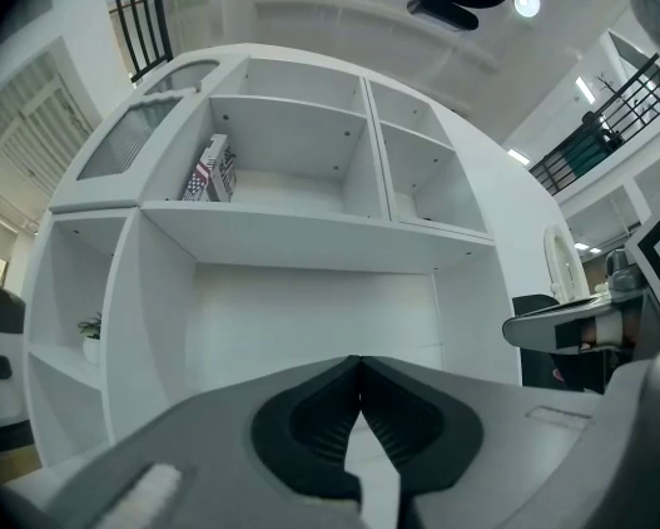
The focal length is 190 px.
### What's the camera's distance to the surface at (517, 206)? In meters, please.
0.820 meters

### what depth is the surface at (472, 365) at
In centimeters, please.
37.8 centimeters

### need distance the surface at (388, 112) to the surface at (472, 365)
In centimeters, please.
91.4 centimeters

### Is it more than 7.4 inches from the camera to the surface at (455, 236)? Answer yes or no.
Yes

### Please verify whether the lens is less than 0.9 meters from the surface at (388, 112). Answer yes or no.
Yes

